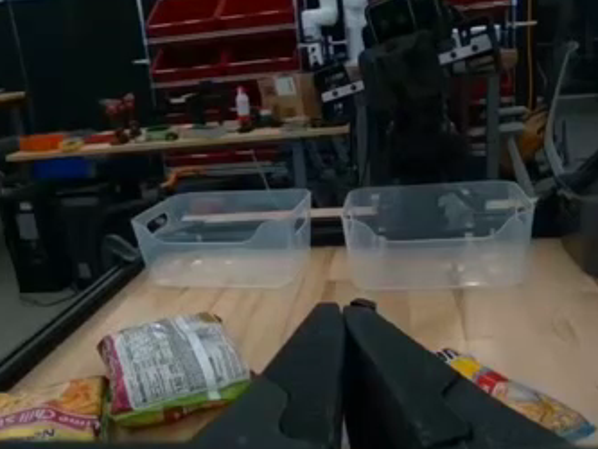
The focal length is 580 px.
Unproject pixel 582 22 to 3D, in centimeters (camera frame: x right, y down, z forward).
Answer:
(215.8, -153.7, 442.8)

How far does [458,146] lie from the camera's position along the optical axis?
695mm

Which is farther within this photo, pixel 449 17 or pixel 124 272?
pixel 124 272

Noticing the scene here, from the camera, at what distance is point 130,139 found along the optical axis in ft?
10.48

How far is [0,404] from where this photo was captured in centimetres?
39.8

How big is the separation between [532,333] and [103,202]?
2.64 m

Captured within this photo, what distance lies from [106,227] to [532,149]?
2060 millimetres

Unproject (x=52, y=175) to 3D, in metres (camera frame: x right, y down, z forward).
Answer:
(-1.367, -0.274, 3.221)

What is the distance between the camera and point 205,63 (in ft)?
13.35

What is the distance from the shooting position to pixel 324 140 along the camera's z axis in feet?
9.76

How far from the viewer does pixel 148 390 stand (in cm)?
40.9

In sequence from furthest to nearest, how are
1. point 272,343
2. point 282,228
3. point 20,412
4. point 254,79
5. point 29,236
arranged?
point 254,79 → point 29,236 → point 282,228 → point 272,343 → point 20,412

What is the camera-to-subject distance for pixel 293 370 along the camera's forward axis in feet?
0.25

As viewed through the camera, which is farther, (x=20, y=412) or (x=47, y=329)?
(x=47, y=329)

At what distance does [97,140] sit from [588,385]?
3.12 metres

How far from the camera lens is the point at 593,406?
396 millimetres

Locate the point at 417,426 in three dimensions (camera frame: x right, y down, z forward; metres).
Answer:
(0.013, 0.022, 0.063)

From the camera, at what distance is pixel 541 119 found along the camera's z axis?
2811mm

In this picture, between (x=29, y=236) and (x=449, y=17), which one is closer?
(x=449, y=17)

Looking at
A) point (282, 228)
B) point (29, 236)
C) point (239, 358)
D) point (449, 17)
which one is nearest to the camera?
point (239, 358)

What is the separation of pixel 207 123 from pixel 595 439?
3.23m

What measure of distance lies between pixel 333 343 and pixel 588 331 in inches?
18.88

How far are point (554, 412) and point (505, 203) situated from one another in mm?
340
